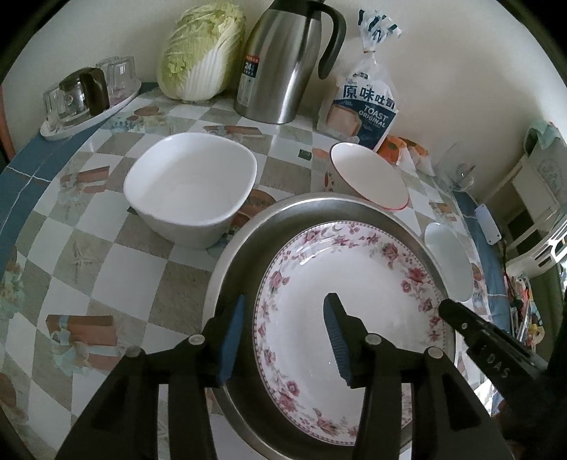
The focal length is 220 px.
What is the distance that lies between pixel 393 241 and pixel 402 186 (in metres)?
0.109

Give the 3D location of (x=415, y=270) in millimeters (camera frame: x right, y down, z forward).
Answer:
(133, 28, 187)

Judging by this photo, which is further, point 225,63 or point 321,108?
point 321,108

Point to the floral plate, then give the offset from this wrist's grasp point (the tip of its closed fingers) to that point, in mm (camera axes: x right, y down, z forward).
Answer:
(389,295), offset (104, 16, 58)

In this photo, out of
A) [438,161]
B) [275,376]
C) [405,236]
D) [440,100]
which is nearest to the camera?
[275,376]

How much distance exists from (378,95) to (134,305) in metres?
0.447

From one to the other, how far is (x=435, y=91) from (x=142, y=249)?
0.635m

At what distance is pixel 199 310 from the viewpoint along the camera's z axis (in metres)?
0.170

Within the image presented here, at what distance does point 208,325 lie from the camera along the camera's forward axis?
88mm

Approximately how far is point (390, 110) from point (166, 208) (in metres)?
0.380

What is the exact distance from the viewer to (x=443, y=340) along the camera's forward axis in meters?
0.149

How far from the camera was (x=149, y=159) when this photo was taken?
16.6 centimetres

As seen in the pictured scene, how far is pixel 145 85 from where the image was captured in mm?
348

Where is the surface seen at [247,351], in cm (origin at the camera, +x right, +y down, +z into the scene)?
(-1.9, 6.1, 11.0)

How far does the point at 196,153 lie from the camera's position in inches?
7.92

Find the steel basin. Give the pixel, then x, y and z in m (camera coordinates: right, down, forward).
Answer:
[248,244], at (-0.023, 0.001, 0.145)

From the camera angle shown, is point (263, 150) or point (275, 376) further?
point (263, 150)

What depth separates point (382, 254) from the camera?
7.70 inches

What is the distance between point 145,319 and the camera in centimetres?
15.0
